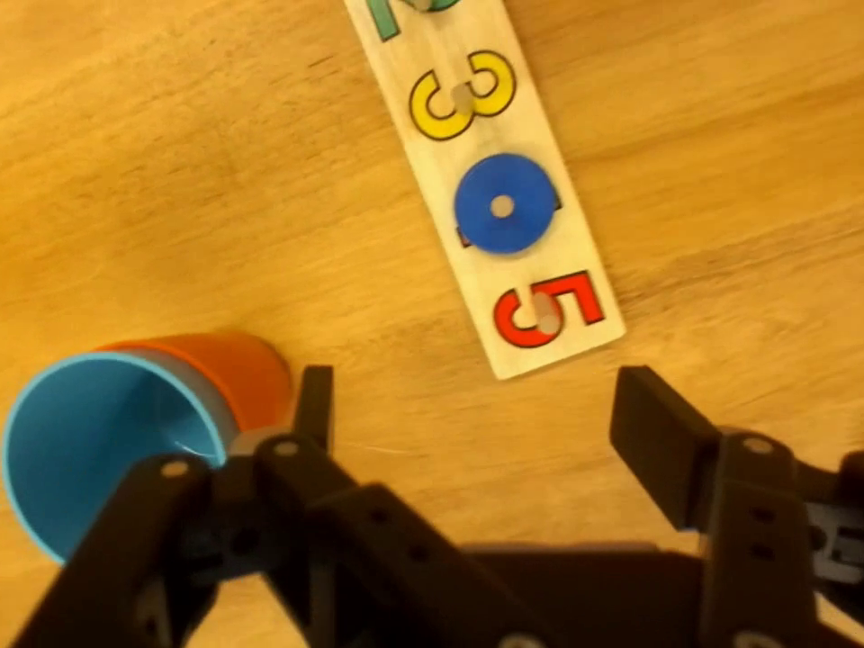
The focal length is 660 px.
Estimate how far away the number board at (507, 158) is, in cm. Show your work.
Actual size ~ 5.5 cm
Edges: (422, 193), (556, 139)
Size in the image = sqrt((556 - 422)**2 + (193 - 139)**2) = 144 px
Distance from the camera = focal length * actual size / size in the image = 660 * 5.5 / 144 = 25.2 cm
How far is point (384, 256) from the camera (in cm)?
28.3
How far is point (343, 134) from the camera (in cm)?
27.8
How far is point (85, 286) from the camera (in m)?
0.31
